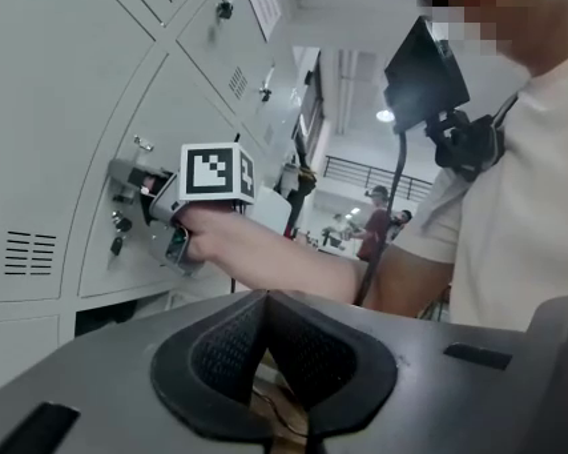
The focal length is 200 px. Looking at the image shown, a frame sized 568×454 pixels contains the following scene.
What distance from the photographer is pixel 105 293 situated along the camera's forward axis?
0.28 metres

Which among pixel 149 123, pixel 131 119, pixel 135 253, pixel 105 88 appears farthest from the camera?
pixel 135 253

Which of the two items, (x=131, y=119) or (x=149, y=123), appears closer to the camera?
(x=131, y=119)

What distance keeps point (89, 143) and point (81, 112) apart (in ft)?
0.14

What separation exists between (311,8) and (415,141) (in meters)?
5.05

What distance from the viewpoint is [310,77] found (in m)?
2.31

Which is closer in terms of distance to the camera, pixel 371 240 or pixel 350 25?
pixel 350 25

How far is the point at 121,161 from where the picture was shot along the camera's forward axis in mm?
205

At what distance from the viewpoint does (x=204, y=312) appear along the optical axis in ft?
0.27

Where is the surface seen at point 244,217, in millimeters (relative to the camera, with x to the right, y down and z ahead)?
(-45, -10, 225)

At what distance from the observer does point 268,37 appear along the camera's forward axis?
1.460 feet

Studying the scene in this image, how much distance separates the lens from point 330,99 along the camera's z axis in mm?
4921

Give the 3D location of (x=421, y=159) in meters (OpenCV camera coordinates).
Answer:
(3.956, -1.785, 5.002)

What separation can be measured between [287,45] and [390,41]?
1.16 metres

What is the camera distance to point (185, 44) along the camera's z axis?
9.30 inches

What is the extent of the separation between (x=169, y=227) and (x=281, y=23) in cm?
74.8

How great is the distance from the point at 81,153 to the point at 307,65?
283.6 centimetres

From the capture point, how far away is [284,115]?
2.568 feet

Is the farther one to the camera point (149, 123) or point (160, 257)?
point (149, 123)

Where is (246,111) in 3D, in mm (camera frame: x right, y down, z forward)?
(-103, -331, 506)

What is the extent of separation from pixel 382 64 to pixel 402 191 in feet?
11.61

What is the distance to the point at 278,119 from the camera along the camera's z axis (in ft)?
2.44

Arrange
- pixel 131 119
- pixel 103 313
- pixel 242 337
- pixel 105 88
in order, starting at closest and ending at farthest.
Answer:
pixel 242 337
pixel 105 88
pixel 131 119
pixel 103 313
